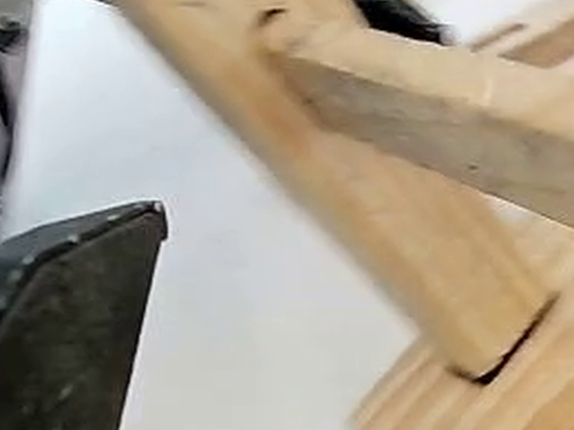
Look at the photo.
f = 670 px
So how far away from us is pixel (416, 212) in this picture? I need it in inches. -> 7.1 inches
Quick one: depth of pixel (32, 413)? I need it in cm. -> 7.0 centimeters
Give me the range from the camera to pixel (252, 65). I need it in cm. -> 15.6 centimeters
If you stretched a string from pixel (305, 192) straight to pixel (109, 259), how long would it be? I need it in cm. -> 8.6 centimeters
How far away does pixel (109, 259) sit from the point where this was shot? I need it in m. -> 0.087 meters
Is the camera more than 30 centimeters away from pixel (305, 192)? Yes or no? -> no
